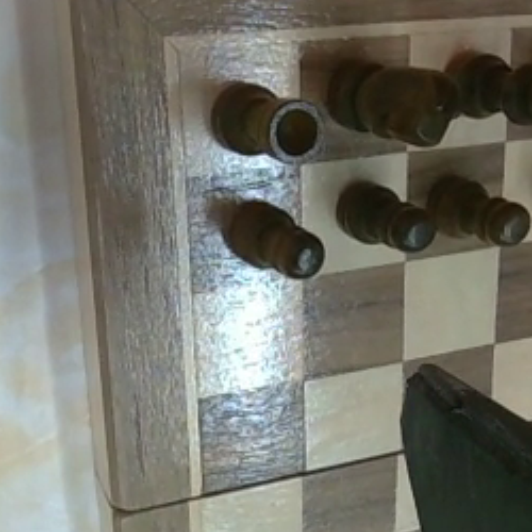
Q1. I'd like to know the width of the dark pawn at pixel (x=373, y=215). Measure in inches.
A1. 0.5 in.

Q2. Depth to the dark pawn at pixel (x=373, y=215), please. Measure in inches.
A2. 8.1 in.

